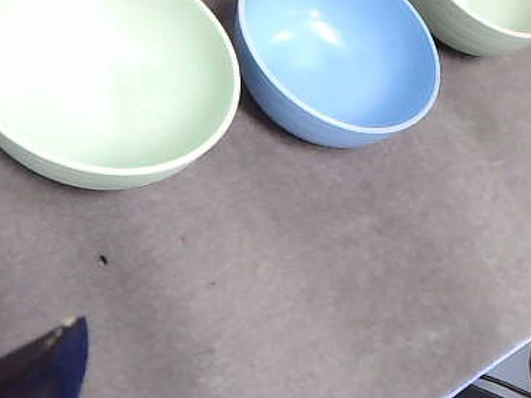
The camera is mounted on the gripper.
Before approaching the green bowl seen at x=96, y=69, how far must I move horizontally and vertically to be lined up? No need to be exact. 13 cm left, 1 cm up
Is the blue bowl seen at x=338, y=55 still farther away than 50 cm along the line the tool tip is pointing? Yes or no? no
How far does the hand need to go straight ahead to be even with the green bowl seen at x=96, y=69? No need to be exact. 27 cm
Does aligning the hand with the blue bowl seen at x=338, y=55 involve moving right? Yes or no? yes
